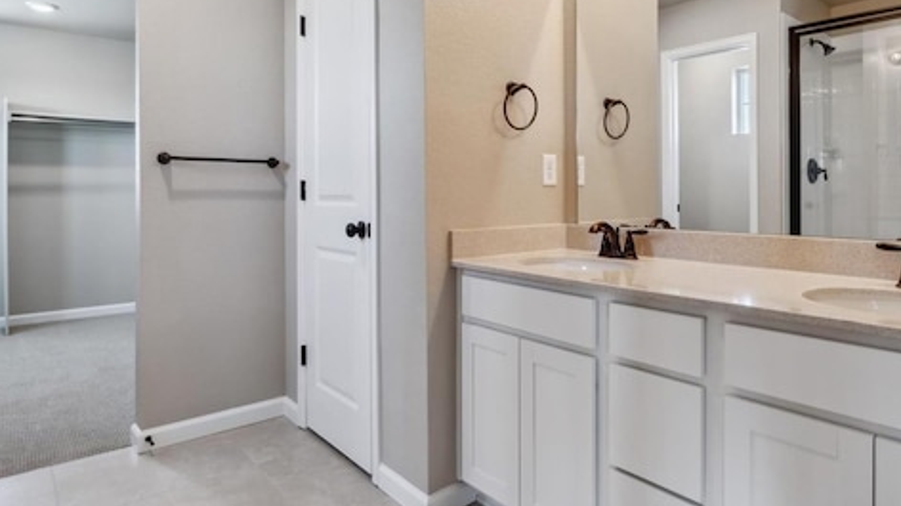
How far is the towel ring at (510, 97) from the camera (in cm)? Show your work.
Opposite edges: (519, 82), (519, 132)
Actual size ≈ 18.8 cm
Size in pixels = 132 − 82 = 50 px
Focal length ≈ 580 px
Depth = focal length × actual size ÷ size in pixels = 580 × 18.8 ÷ 50 = 218.1 cm
